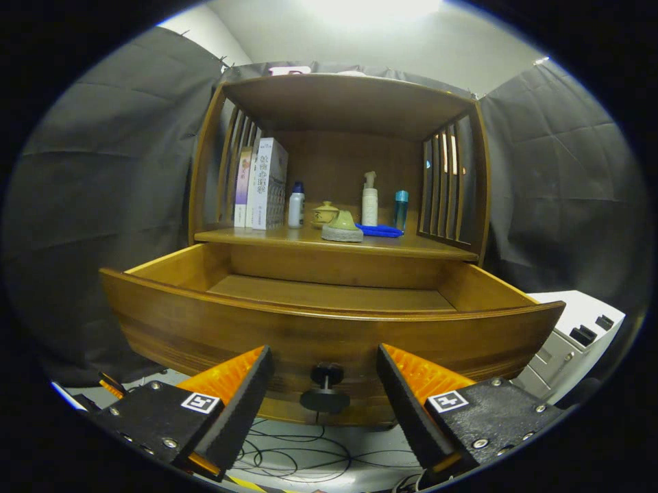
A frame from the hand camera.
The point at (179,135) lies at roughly 78.0 centimetres from the camera.
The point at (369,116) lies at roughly 49.2 centimetres from the camera.
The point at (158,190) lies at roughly 73.8 centimetres from the camera.
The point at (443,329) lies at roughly 14.3 centimetres from the camera.
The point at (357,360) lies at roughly 14.8 centimetres from the camera.
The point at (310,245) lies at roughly 35.7 centimetres from the camera.
